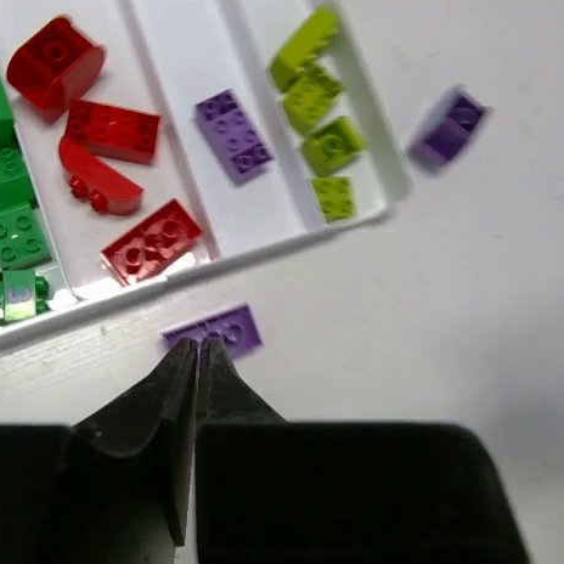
### Working right-to-left across the frame, which of the purple brick at (449, 129) and the red lego at (54, 68) gets handled last, the red lego at (54, 68) or the purple brick at (449, 129)?
the red lego

### If x-coordinates increased from the right edge toward the left edge, would the red lego at (54, 68) have a lower x-coordinate than the purple lego at (235, 141)?
no

### Which way should the purple brick at (449, 129) slide to get farther from the centre of the photo, left or right?
right

### Because of the white tray at (175, 50), which side of the frame is the risky lane, right or left?
left

